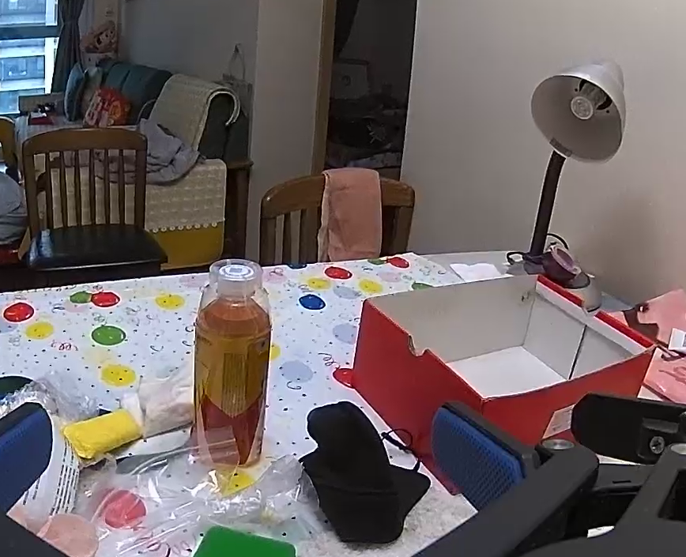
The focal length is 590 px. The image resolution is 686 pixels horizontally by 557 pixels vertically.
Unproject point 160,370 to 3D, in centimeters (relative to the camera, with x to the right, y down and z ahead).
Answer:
(-20.0, 10.4, 62.9)

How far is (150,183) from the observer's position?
200.4 centimetres

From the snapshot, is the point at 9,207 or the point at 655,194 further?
the point at 9,207

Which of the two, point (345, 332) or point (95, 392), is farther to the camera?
point (345, 332)

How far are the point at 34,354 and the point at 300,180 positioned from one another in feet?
2.818

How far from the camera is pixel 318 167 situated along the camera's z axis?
2525 millimetres

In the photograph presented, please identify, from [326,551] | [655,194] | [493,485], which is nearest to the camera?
[493,485]

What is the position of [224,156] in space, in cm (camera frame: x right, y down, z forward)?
(-46.8, -49.3, 231.3)

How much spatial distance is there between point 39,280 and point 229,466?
136.9cm

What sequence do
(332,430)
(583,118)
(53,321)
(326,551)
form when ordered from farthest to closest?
(583,118)
(53,321)
(332,430)
(326,551)

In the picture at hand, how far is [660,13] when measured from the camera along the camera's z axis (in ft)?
2.765

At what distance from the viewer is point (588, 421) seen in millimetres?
169

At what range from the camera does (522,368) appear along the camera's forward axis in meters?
0.721

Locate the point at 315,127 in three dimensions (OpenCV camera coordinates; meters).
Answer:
(-0.106, -0.635, 2.446)

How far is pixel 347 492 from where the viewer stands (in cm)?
42.6

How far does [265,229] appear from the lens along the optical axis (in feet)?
4.306

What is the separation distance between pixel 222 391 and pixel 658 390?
55.7 centimetres

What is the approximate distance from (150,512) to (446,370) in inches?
10.80

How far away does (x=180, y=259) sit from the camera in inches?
85.68

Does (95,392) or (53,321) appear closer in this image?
(95,392)

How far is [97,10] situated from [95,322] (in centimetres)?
434.2

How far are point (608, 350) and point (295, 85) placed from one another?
6.420 ft

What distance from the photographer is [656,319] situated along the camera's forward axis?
2.734ft
